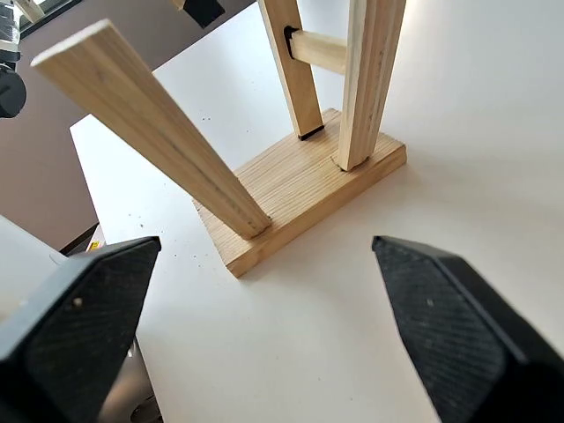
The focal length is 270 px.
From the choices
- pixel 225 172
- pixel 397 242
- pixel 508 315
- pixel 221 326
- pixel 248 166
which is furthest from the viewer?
pixel 248 166

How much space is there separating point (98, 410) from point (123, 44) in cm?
13.8

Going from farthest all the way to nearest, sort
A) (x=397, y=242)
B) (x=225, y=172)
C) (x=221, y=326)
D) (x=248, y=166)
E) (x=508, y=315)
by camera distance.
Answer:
1. (x=248, y=166)
2. (x=221, y=326)
3. (x=225, y=172)
4. (x=397, y=242)
5. (x=508, y=315)

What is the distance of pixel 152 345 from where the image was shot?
27.9 centimetres

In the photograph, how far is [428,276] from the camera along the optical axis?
0.068 metres

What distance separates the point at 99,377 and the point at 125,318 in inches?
0.63

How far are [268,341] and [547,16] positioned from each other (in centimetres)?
54.6

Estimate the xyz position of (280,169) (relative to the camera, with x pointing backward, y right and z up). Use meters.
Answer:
(-0.324, 0.006, 0.070)

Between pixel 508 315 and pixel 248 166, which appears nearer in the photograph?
pixel 508 315

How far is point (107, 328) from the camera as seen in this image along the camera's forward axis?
2.73 inches

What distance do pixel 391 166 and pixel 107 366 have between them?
0.928 feet

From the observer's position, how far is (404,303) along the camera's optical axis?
0.081 m

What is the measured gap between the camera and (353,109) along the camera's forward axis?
212 mm

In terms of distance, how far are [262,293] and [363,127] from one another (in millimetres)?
178

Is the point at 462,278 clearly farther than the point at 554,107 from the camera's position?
No

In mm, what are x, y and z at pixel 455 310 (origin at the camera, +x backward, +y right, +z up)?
(-59, 40, -18)

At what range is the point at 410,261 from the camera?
0.077m

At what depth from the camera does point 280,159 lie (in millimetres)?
335

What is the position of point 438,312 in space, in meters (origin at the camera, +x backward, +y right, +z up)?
(-0.065, 0.039, -0.021)

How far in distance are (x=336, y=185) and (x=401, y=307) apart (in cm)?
19.9

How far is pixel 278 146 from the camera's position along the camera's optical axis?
0.352m

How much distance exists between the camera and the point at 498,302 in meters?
0.056

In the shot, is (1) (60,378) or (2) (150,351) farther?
(2) (150,351)
